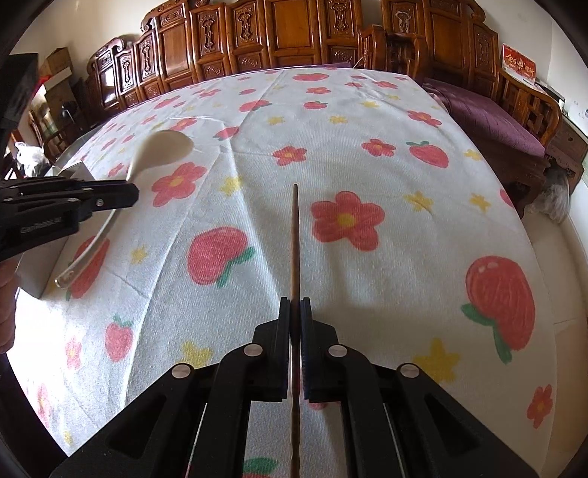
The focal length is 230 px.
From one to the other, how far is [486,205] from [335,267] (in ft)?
0.55

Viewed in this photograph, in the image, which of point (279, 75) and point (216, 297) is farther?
point (279, 75)

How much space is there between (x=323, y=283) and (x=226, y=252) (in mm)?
72

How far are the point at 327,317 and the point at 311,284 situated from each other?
0.076 feet

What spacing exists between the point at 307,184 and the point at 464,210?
0.14m

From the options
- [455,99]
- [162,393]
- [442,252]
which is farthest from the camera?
[455,99]

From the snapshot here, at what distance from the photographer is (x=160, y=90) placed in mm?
1080

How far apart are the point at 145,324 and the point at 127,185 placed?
0.10 m

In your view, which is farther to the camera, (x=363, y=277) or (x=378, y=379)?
(x=363, y=277)

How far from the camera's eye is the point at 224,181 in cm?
20.9

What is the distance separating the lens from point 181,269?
15.5 centimetres

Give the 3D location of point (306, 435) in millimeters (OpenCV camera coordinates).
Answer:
(6, 100, 86)

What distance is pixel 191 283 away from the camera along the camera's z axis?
148 millimetres

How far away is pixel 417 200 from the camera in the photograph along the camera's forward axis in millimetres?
172

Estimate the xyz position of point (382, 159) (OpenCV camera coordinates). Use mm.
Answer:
(88, -79, 208)

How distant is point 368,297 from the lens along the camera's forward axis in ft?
0.43

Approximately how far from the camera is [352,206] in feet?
0.57

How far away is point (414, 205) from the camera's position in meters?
0.17

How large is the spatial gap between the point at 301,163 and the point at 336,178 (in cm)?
4.0

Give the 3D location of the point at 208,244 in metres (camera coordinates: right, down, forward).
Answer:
(-0.064, 0.004, 0.166)

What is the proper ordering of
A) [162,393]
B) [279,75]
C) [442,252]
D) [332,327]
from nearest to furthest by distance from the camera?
[162,393]
[332,327]
[442,252]
[279,75]

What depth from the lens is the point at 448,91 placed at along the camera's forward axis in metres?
0.61

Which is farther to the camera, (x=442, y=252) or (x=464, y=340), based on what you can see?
(x=442, y=252)
